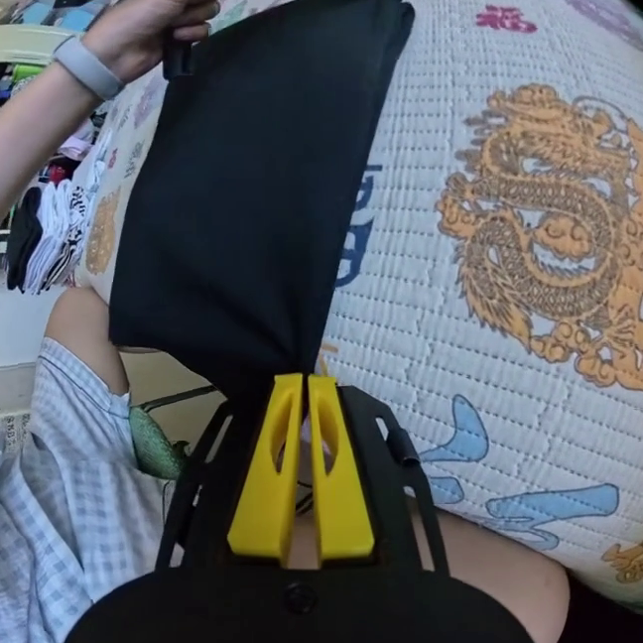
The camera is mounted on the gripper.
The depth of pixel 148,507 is 182 mm.
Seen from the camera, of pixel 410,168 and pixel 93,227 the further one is pixel 93,227.
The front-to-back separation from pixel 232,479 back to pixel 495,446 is 37 mm.
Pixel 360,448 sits 77 mm from the camera.
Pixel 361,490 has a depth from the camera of 63 mm.
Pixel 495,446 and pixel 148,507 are 277 mm apart.
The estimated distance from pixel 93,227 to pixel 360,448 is 629 mm.
